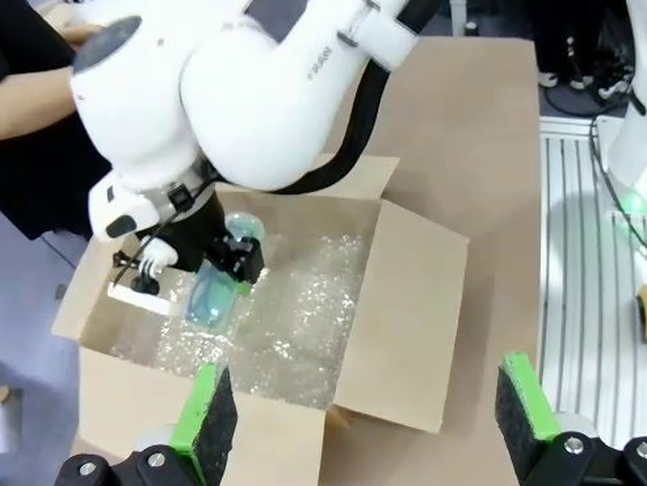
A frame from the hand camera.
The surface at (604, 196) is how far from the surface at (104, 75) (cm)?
~79.7 cm
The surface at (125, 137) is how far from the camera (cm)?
~35.1 cm
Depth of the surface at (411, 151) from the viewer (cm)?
~71.8 cm
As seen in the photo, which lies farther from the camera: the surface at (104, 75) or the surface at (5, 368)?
The surface at (5, 368)
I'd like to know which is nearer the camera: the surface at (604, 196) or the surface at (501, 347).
The surface at (501, 347)
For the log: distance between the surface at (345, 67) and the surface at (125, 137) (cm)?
~18.2 cm
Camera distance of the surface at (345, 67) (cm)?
~30.6 cm
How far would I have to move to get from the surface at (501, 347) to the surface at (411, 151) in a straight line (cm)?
~33.6 cm
